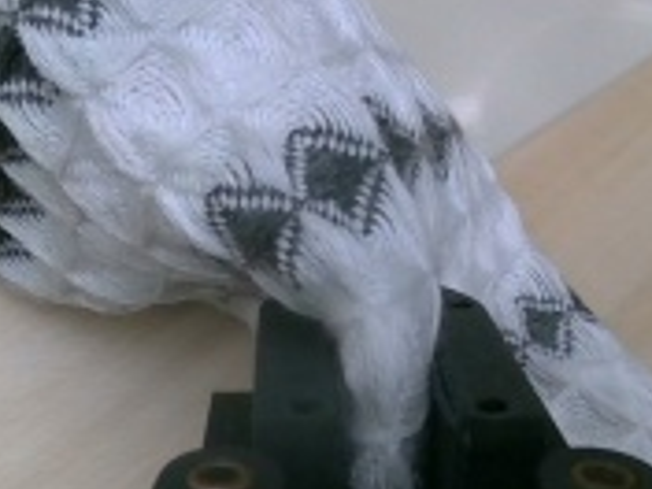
> Is pixel (387, 427) nearer to the point the photo was taken from than pixel (576, 327)? Return a boolean.
true
> Is pixel (194, 331) nearer to the point the photo was taken from than pixel (338, 164)? Return a boolean.
false
> Is the separation between the cloth @ (153, 94) and the camera under 40 millimeters? Return a boolean.
false
> Say the depth of pixel (116, 50). Measure in mm. Answer in a sentence.
I'd say 77 millimeters.
> Estimate the camera's range to pixel (38, 38). Measure in mm. Tell me briefly.
Depth: 77 millimeters.
> pixel (213, 476) further than 100 millimeters from cam
Return a boolean.
false
